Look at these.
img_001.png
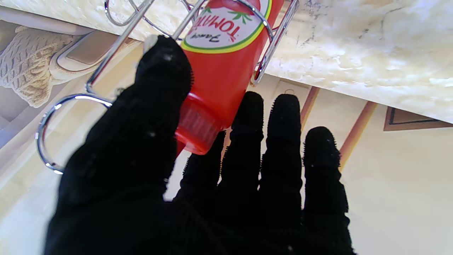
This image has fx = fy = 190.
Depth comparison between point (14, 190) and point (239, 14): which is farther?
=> Point (14, 190) is more distant.
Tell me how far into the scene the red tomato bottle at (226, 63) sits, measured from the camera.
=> Approximately 106 mm.
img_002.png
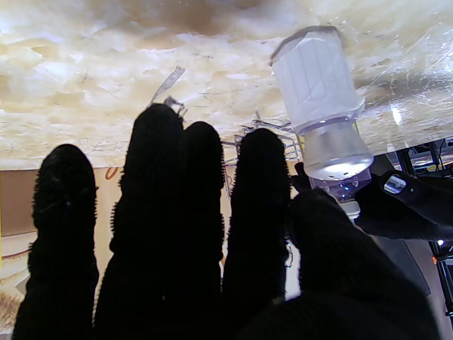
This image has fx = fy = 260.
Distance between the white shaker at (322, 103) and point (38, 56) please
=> About 168 mm apart.
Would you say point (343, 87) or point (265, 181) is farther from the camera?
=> Point (343, 87), it's more distant.
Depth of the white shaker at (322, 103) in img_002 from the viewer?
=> Close to 160 mm.
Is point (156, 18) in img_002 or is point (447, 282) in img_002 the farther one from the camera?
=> Point (447, 282) in img_002.
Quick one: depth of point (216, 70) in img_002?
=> The depth is 193 mm.
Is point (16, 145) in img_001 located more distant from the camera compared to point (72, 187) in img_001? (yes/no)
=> yes
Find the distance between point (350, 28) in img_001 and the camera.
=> Roughly 165 mm.
